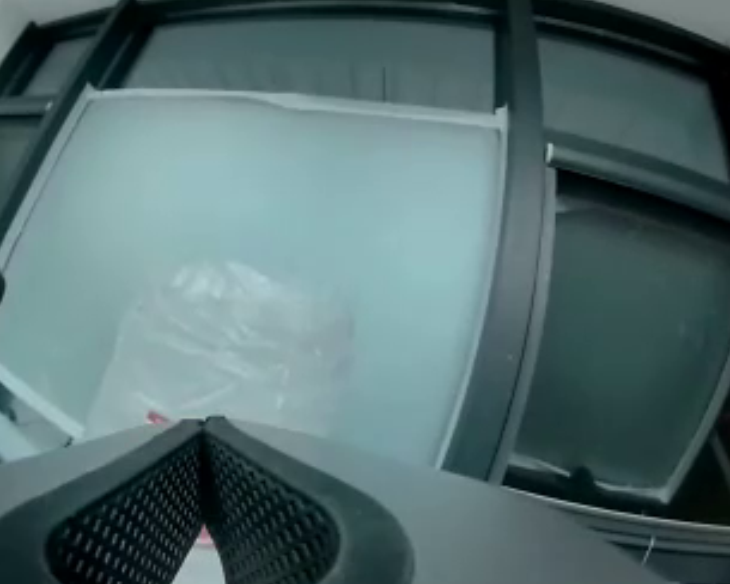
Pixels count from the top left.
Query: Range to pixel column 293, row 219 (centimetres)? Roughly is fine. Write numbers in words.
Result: ninety-one centimetres
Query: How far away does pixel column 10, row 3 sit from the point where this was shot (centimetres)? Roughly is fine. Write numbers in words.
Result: ninety-two centimetres
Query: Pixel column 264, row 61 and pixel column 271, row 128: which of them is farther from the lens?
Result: pixel column 264, row 61
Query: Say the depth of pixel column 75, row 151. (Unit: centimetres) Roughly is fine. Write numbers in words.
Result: ninety-seven centimetres
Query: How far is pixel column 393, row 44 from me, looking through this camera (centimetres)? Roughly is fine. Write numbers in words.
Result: one hundred thirteen centimetres
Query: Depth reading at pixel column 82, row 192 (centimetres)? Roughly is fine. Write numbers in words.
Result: ninety-four centimetres
